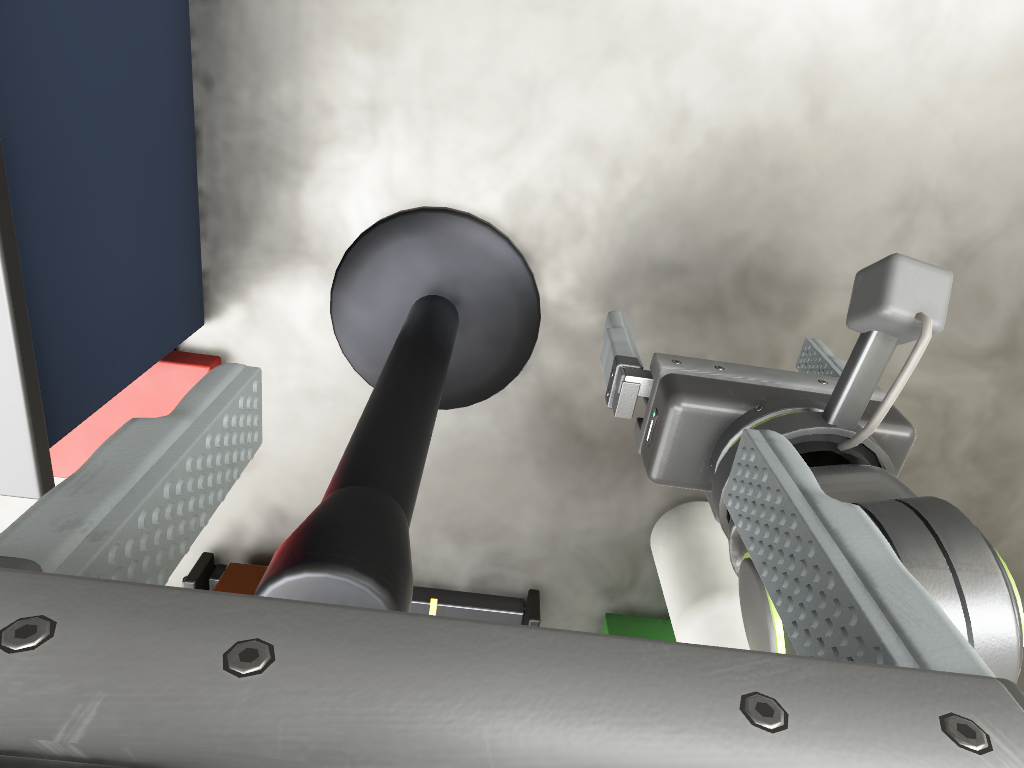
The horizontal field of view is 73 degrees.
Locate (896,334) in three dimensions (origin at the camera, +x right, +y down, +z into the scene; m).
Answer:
(0.137, -0.018, 0.248)

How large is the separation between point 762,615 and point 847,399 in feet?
0.30

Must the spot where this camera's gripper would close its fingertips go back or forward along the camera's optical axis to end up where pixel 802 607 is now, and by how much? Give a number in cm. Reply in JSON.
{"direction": "back", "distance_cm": 4.0}

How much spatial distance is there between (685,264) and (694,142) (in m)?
0.07

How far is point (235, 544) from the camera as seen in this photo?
532mm

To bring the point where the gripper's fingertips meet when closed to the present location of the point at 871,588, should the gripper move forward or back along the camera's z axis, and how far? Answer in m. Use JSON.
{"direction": "back", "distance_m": 0.053}

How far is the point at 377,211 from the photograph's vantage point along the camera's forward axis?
42.8 centimetres

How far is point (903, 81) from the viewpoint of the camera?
0.40 meters

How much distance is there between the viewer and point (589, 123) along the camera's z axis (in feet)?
1.33

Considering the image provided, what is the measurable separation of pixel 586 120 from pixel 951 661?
0.36 meters

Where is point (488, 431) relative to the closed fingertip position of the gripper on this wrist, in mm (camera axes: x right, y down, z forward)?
(-14, 21, 326)

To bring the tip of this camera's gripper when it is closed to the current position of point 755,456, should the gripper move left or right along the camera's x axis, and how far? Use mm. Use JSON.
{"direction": "right", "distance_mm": 56}

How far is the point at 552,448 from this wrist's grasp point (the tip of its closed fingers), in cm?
33.4

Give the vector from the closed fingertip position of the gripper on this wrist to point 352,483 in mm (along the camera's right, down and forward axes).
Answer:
(-51, 22, 72)

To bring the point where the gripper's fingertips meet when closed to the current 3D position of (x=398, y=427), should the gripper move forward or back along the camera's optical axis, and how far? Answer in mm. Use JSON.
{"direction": "forward", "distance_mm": 112}

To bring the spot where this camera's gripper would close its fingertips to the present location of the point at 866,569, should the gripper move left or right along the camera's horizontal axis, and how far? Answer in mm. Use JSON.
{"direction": "right", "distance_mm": 61}

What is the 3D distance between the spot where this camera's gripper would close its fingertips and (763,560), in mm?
63

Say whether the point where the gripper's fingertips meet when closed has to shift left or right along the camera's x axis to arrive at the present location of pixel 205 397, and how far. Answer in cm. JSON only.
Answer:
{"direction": "left", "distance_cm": 5.8}

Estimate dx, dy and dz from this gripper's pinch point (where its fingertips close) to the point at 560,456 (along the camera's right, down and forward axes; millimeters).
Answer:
(37, 40, 334)

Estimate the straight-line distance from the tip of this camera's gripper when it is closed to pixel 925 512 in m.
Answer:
0.14
